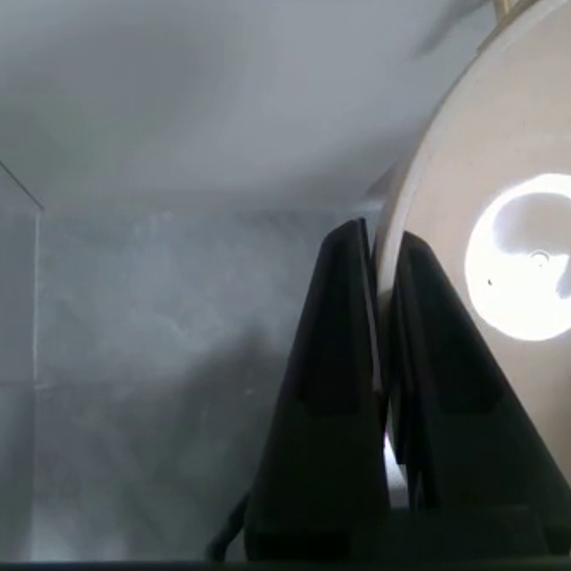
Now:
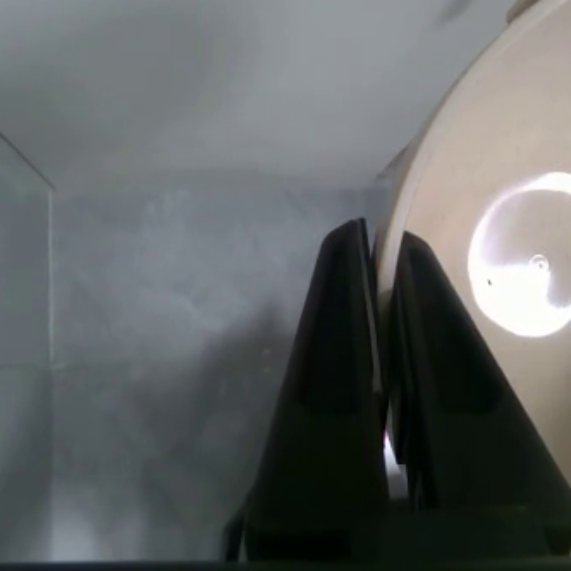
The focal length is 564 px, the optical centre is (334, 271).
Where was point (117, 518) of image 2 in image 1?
[98, 541]
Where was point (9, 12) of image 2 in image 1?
[11, 39]
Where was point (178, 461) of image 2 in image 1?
[160, 483]
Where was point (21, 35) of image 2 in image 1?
[21, 60]
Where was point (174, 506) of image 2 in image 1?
[156, 529]
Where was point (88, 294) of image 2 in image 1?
[74, 315]
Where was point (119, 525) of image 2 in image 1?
[100, 549]
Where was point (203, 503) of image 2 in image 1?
[186, 525]
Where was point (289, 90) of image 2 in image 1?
[276, 115]
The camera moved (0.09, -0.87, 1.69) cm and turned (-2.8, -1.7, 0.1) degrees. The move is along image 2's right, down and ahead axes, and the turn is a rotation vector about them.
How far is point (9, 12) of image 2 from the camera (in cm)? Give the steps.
Match in image 1: (11, 39)
Lens distortion: small
Corrected for the turn = (11, 39) rotated by (2.8, 1.7, -0.1) degrees = (26, 11)
Disparity in x = 26 - 9 = 17 px
Pixels from centre = 26 - 334 = -308 px
Depth = (focal length * move right - pixels from centre * move ahead) / disparity = (564 * 0.09 - (-308) * 1.69) / 17 = (50.76 - (-520.52)) / 17 = 571.28 / 17 = 33.6 cm
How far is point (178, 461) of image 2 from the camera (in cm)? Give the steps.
Match in image 1: (160, 483)
Lens distortion: small
Corrected for the turn = (160, 483) rotated by (2.8, 1.7, -0.1) degrees = (181, 451)
Disparity in y = 451 - 461 = -10 px
Pixels from centre = 451 - 271 = 180 px
Depth = (focal length * move down - pixels from centre * move ahead) / disparity = (564 * (-0.87) - 180 * 1.69) / (-10) = (-490.68 - 304.2) / (-10) = -794.88 / (-10) = 79.5 cm
